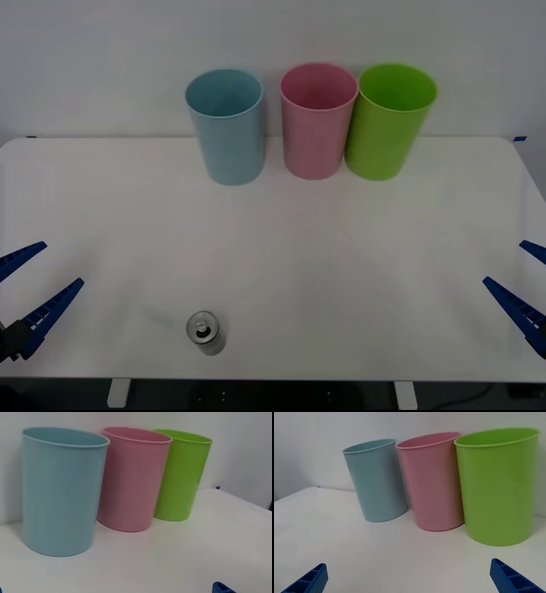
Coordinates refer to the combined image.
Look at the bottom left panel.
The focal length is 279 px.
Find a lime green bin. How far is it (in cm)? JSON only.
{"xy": [181, 474], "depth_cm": 70.3}
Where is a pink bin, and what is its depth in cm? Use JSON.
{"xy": [131, 478], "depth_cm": 61.6}
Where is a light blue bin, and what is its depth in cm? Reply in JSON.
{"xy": [62, 490], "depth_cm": 48.5}
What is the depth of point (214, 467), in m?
1.04
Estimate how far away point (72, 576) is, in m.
0.50
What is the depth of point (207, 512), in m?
0.87
